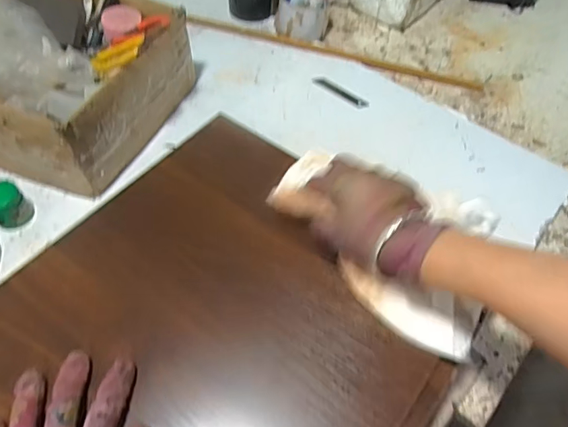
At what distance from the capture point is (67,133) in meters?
0.473

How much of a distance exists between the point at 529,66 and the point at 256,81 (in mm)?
465

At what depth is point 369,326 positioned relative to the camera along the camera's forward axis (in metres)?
0.392

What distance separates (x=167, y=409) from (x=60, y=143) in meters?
0.301

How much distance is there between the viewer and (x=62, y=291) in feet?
1.365

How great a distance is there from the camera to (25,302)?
1.345 feet

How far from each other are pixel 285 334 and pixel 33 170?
0.380 meters

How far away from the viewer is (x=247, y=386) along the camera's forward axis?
37.0 centimetres

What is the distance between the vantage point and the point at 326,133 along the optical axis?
0.641 meters

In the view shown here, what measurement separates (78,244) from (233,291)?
158 millimetres

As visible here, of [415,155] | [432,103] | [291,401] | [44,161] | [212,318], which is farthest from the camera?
[432,103]

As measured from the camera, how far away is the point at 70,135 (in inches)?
18.83

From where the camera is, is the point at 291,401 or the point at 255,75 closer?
the point at 291,401

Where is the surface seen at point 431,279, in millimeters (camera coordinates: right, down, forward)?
(106, 48, 328)

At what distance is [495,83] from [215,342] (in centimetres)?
61.9

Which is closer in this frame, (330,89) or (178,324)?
(178,324)

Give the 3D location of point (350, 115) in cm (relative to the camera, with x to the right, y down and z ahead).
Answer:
(9.8, -14.4, 66.7)

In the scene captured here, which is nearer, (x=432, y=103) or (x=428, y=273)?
(x=428, y=273)

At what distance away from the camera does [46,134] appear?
49.6 cm

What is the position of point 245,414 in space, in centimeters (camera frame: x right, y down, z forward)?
(-2.9, 15.4, 35.7)

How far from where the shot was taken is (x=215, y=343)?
389 millimetres

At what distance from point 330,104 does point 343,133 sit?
65 millimetres

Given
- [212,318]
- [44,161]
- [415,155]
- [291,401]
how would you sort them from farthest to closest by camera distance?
1. [415,155]
2. [44,161]
3. [212,318]
4. [291,401]
